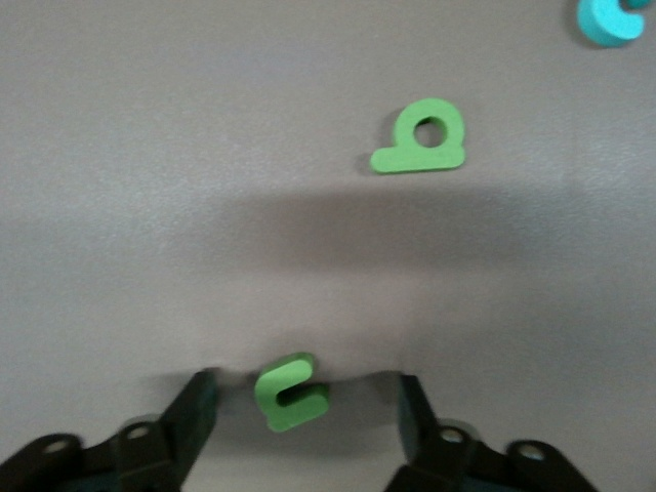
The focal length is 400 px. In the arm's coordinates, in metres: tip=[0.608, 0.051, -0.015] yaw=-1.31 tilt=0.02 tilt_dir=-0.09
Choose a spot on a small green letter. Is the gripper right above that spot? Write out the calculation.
Small green letter: at (291, 393)
Going straight down, the gripper lands at: (306, 400)
Error right in the image ≈ -0.005 m
Error up in the image ≈ 0.009 m
Image right, in the arm's axes = (cos(yaw), sin(yaw)) = (cos(-1.31), sin(-1.31)) = (0.258, -0.966)
Image up, in the arm's axes = (-sin(yaw), cos(yaw)) = (0.966, 0.258)
Move = error right × image right + error up × image up = -0.005 × (0.258, -0.966) + 0.009 × (0.966, 0.258) = (0.007, 0.007) m
Target = tip + move = (0.608, 0.051) + (0.007, 0.007) = (0.615, 0.058) m
Length of the move = √(0.007² + 0.007²) = 0.010 m
Lined up (within 0.02 m)? 0.010 < 0.02, so yes
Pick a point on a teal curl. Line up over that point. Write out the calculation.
Teal curl: at (610, 17)
Going straight down, the gripper lands at: (306, 400)
Error right in the image ≈ 0.107 m
Error up in the image ≈ 0.140 m
Image right, in the arm's axes = (cos(yaw), sin(yaw)) = (cos(-1.31), sin(-1.31)) = (0.258, -0.966)
Image up, in the arm's axes = (-sin(yaw), cos(yaw)) = (0.966, 0.258)
Move = error right × image right + error up × image up = 0.107 × (0.258, -0.966) + 0.140 × (0.966, 0.258) = (0.163, -0.067) m
Target = tip + move = (0.608, 0.051) + (0.163, -0.067) = (0.771, -0.016) m
Length of the move = √(0.163² + (-0.067)²) = 0.176 m
Lined up before moving (within 0.02 m)? 0.176 ≥ 0.02, so no
